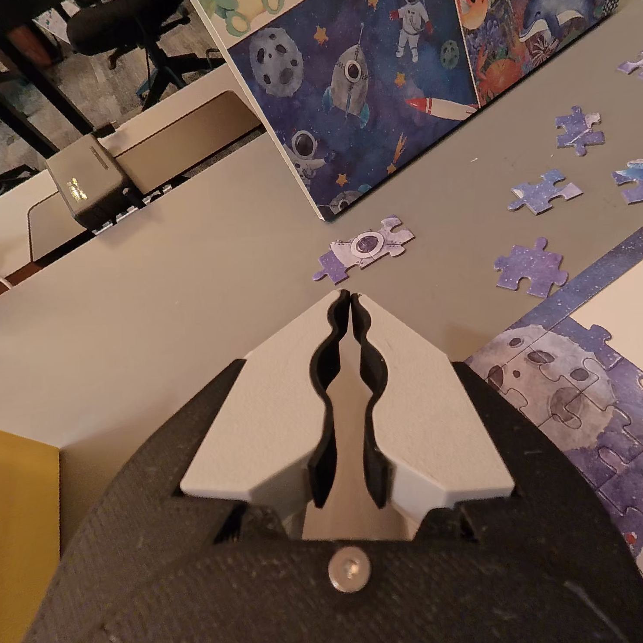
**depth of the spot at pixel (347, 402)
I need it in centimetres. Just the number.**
18.9

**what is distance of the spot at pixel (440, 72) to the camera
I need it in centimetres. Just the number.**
24.2

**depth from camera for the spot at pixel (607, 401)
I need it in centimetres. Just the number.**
14.6

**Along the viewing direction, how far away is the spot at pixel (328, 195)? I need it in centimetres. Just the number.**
24.9

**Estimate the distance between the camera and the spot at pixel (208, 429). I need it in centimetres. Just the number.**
7.8

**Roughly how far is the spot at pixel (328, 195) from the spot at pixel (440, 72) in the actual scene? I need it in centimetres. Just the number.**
11.6

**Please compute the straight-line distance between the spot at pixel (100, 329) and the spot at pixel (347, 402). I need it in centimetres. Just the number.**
20.6

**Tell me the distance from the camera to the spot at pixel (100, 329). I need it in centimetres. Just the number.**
28.3

